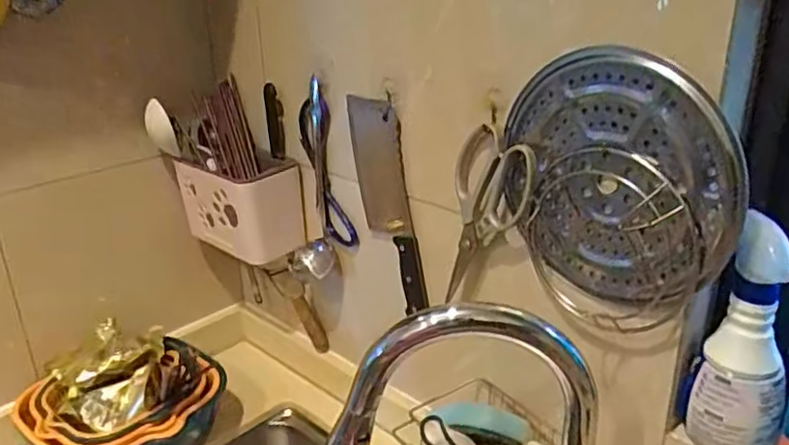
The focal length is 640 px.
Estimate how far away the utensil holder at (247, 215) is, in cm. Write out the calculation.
Edges: (183, 207), (304, 207)
Actual span ≈ 17.5 cm
Span in pixels = 304 - 183 = 121 px
Depth = focal length * actual span / span in pixels = 640 * 17.5 / 121 = 92.6 cm
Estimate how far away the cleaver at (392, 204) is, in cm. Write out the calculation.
Edges: (372, 99), (406, 314)
Actual span ≈ 27.1 cm
Span in pixels = sqrt((406 - 372)^2 + (314 - 99)^2) = 218 px
Depth = focal length * actual span / span in pixels = 640 * 27.1 / 218 = 79.6 cm
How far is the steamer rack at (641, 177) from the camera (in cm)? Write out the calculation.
Edges: (625, 46), (625, 310)
Actual span ≈ 23.6 cm
Span in pixels = 310 - 46 = 264 px
Depth = focal length * actual span / span in pixels = 640 * 23.6 / 264 = 57.2 cm
